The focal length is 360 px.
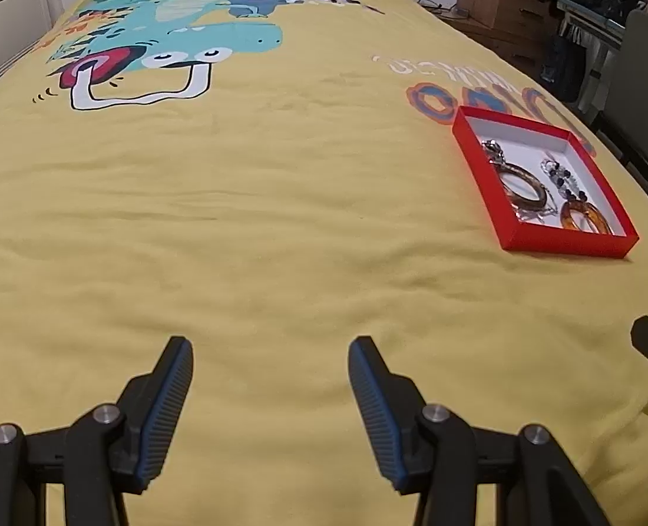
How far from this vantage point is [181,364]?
9.9 centimetres

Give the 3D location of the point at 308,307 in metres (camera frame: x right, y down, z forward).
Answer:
(-0.010, 0.032, 0.258)

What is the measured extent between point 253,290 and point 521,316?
216mm

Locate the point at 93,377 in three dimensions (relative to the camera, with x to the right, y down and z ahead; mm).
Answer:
(-157, 82, 206)

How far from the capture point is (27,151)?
0.353m

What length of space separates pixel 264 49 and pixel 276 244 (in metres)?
0.459

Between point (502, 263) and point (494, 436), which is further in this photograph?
point (502, 263)

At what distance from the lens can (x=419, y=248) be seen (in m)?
0.299

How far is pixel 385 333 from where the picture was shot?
249 mm

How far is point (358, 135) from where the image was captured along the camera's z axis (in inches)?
15.51

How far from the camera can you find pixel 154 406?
0.077 m

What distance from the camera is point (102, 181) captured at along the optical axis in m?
0.321

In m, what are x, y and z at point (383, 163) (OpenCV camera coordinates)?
(0.064, -0.102, 0.365)

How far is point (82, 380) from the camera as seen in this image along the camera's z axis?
0.665 feet

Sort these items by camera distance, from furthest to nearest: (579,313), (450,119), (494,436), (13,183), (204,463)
(450,119) > (13,183) > (579,313) > (204,463) > (494,436)

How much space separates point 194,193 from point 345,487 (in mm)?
275

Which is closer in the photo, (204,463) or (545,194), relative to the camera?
(204,463)

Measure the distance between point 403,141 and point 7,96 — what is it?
2.588ft

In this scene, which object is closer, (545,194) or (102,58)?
(545,194)

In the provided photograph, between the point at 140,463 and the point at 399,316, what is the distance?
0.217 metres

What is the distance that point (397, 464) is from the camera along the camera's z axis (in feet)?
0.230

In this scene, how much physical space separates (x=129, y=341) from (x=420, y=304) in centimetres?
21.5

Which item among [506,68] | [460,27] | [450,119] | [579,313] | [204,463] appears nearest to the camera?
[204,463]
